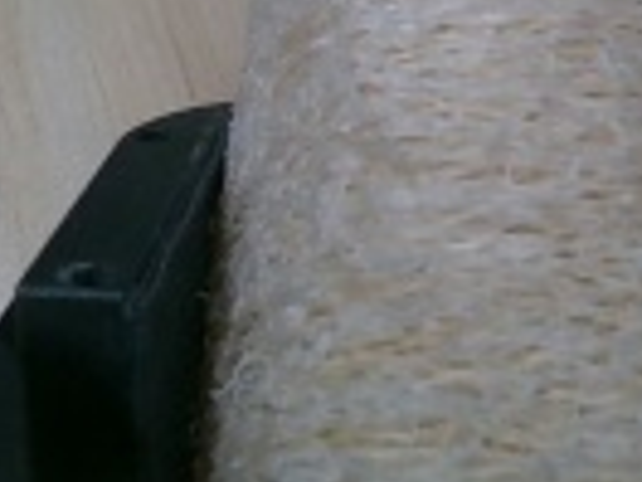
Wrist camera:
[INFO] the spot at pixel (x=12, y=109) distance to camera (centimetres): 12.9
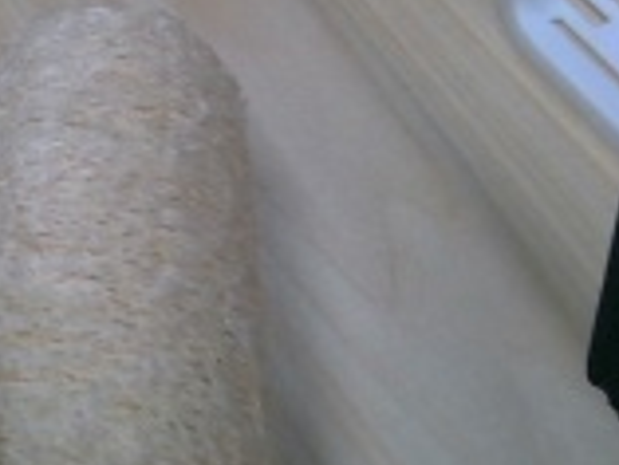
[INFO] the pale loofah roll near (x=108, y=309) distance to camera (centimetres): 10.7
